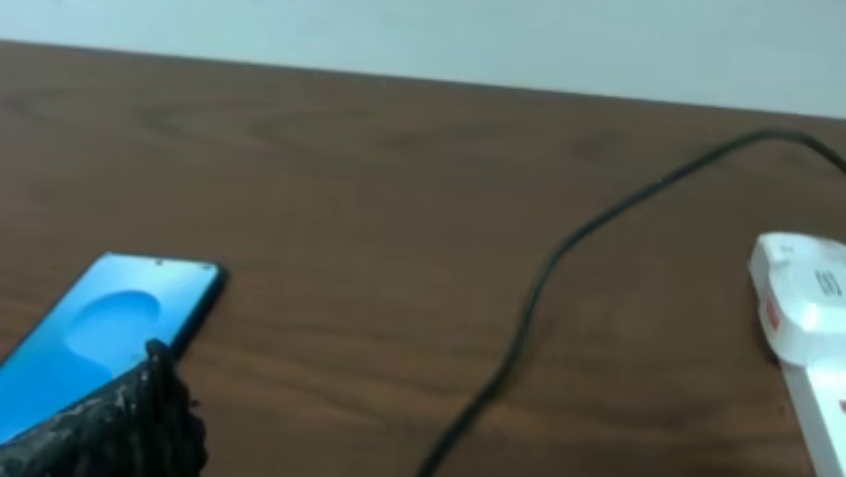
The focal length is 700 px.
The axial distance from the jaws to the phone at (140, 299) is 22.2 cm.
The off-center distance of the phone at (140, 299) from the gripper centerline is 19.7 cm left.
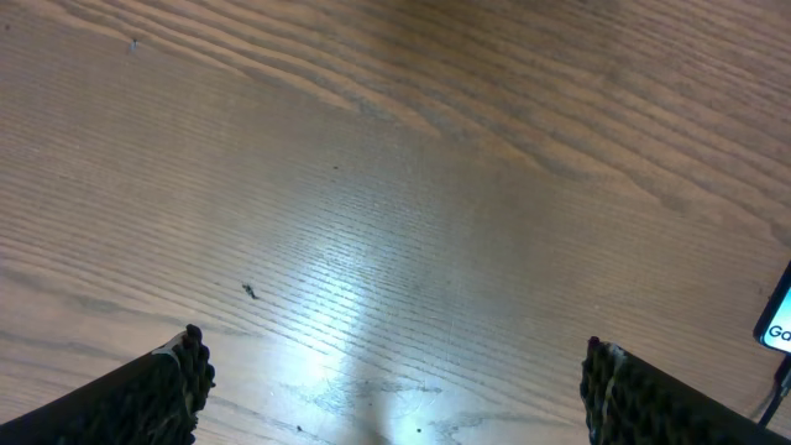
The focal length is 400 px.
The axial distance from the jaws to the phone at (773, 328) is 15.6 cm.
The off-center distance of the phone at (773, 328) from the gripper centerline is 27.3 cm right.
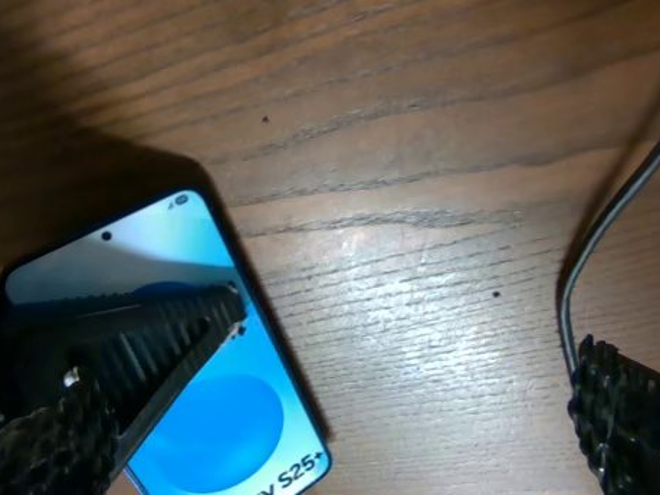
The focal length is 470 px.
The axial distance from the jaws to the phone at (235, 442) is 7.2 cm.
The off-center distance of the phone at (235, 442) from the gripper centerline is 3.9 cm left.
